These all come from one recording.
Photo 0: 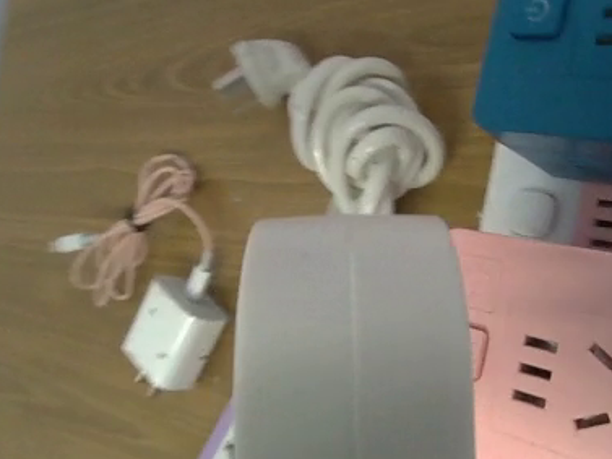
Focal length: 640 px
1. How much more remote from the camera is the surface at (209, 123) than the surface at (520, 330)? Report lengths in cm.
21.7cm
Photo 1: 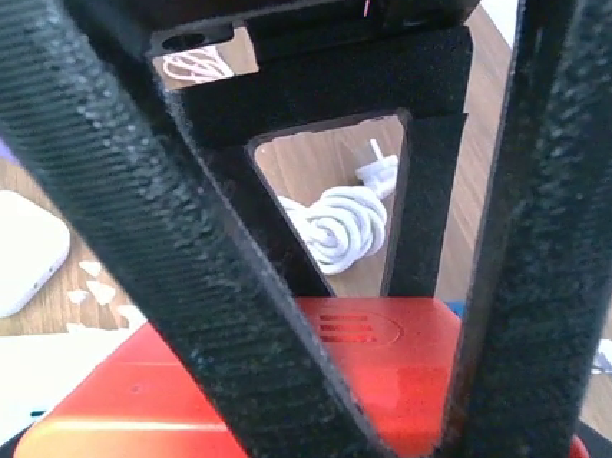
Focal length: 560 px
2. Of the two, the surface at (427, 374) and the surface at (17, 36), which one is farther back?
the surface at (427, 374)
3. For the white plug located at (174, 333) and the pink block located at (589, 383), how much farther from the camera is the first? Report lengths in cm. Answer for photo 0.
18.1cm
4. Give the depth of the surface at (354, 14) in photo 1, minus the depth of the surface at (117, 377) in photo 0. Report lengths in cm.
-26.2cm
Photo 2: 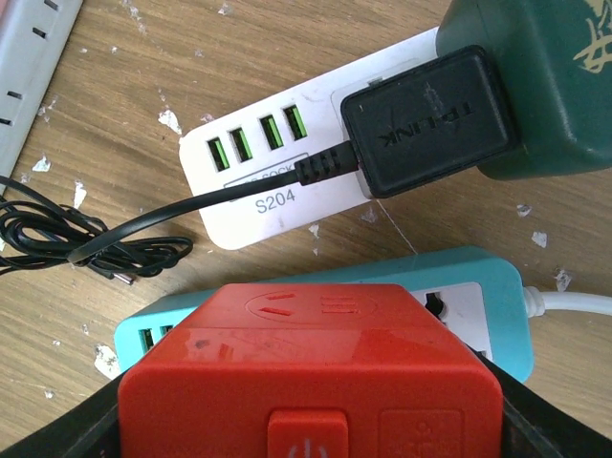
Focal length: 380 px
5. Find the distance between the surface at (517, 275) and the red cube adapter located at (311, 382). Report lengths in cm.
10.7cm
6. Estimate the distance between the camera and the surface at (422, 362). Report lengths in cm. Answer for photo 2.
5.8cm
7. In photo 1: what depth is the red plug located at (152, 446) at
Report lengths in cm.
5.7cm
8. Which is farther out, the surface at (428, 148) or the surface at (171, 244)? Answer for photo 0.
the surface at (171, 244)
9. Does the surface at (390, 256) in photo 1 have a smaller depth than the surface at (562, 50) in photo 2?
nope
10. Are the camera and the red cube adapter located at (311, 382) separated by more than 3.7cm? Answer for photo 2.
yep
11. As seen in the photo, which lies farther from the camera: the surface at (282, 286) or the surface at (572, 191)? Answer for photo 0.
the surface at (572, 191)
